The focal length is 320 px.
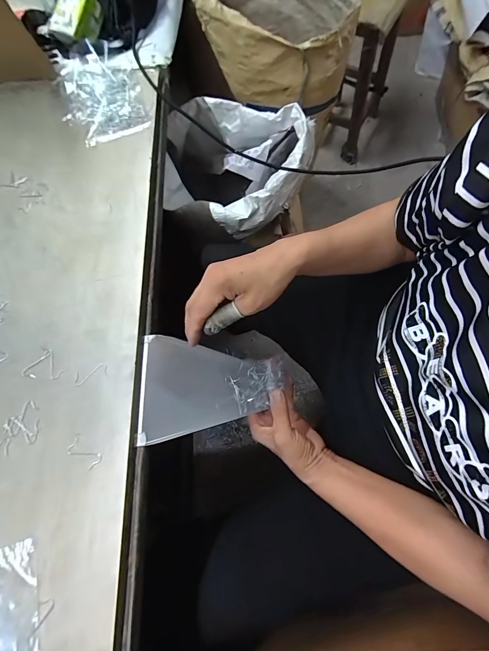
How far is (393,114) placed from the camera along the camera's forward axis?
4.935 ft

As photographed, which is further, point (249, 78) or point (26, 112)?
point (249, 78)

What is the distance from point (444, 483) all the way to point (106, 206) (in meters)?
0.502

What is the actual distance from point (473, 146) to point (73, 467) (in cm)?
45.2

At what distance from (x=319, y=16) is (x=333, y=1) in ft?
0.361

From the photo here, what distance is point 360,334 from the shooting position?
477 mm

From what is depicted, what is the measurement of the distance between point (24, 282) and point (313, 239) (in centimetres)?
35.5

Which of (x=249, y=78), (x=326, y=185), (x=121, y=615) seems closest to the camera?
(x=121, y=615)

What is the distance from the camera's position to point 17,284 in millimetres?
417

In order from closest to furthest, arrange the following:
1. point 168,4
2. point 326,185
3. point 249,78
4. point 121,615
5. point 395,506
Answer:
point 121,615 < point 395,506 < point 168,4 < point 249,78 < point 326,185

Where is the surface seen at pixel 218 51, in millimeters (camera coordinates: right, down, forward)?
(-52, -634, 718)

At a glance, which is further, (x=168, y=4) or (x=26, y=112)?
(x=168, y=4)

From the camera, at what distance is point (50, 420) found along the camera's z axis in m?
0.355

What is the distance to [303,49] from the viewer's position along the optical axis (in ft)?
2.134

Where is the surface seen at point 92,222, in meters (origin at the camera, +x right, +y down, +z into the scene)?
(-0.194, -0.136, 0.434)

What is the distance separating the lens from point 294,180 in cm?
55.5

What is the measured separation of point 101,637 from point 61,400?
0.686 ft

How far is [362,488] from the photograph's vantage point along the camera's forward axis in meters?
0.368

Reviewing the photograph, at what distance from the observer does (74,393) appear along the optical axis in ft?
1.181

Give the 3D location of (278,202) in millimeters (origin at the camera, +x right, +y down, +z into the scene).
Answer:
(68, -229, 574)

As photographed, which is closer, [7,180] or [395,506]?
[395,506]

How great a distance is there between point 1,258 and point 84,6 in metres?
0.439

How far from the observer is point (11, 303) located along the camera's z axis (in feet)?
1.344
